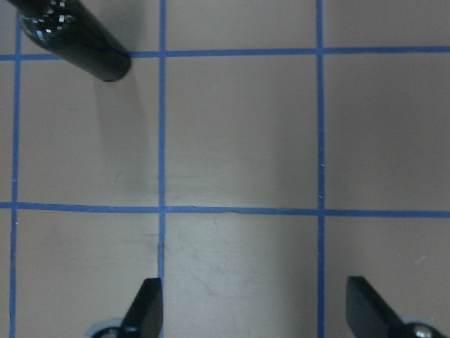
end effector lateral offset to the wine bottle: 7.5 inches to the left
remaining TCP advance to the wine bottle: 8.1 inches
tool-frame up/down offset to the wine bottle: 7.5 inches up
